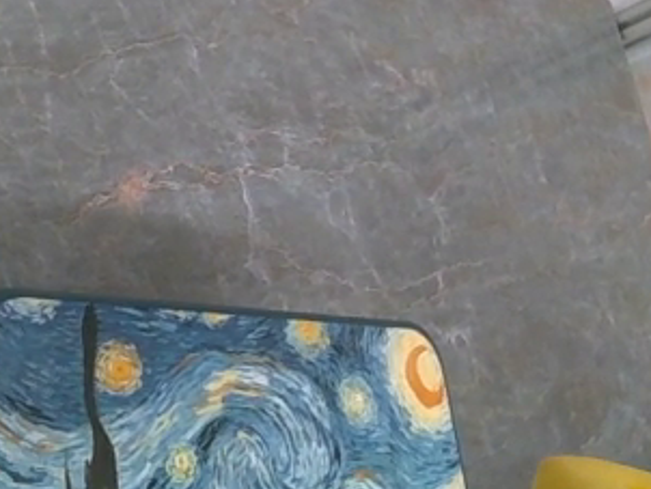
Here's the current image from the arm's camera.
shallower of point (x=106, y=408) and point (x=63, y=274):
Point (x=106, y=408).
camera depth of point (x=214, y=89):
36.5 centimetres.
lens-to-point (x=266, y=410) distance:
22.5 centimetres.
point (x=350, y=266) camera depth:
40.0 centimetres.
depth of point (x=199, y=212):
33.6 centimetres.
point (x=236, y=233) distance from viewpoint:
34.8 centimetres.
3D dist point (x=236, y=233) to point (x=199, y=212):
2.0 centimetres.
